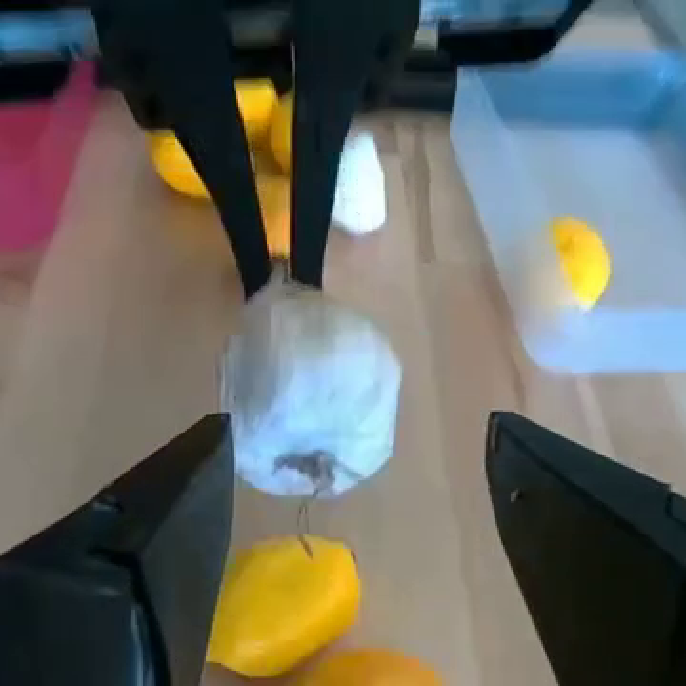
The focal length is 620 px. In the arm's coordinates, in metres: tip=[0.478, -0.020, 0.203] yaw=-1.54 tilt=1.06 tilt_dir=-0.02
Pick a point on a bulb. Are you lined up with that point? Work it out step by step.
Bulb: at (313, 389)
Going straight down, the gripper lands at: (282, 662)
Offset right in the image ≈ -0.006 m (measured parallel to the ground, though from here the point appears right of the landing spot)
Offset up in the image ≈ 0.018 m
Image right, in the arm's axes = (cos(yaw), sin(yaw)) = (cos(-1.54), sin(-1.54)) = (0.031, -1.000)
Image up, in the arm's axes = (-sin(yaw), cos(yaw)) = (1.000, 0.031)
Move = offset right × image right + offset up × image up = -0.006 × (0.031, -1.000) + 0.018 × (1.000, 0.031) = (0.018, 0.007) m
New position = tip + move = (0.478, -0.020) + (0.018, 0.007) = (0.496, -0.013) m
Length of the move = √(0.018² + 0.007²) = 0.019 m
Lined up (within 0.02 m)? 0.019 < 0.02, so yes
